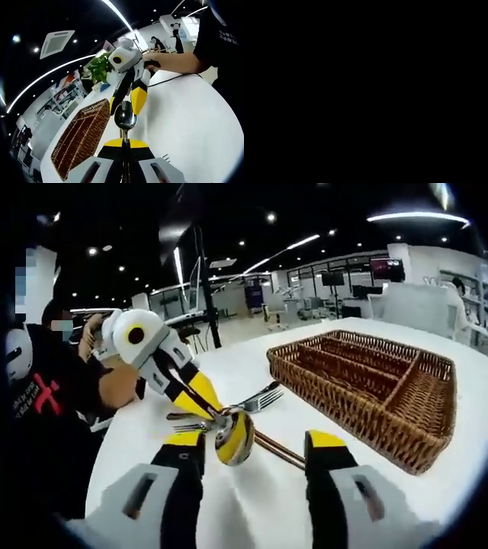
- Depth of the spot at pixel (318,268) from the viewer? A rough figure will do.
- 4.7 m
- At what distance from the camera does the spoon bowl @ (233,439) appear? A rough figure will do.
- 0.1 m
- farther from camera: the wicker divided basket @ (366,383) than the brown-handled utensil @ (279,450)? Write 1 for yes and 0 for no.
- 1
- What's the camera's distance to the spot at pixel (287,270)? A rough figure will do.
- 5.1 m
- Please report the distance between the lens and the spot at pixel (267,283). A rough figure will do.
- 5.2 m
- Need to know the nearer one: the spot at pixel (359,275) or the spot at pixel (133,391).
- The spot at pixel (133,391)
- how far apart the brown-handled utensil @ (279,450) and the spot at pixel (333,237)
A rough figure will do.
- 5.2 m
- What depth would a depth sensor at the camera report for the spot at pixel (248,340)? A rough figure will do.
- 0.7 m
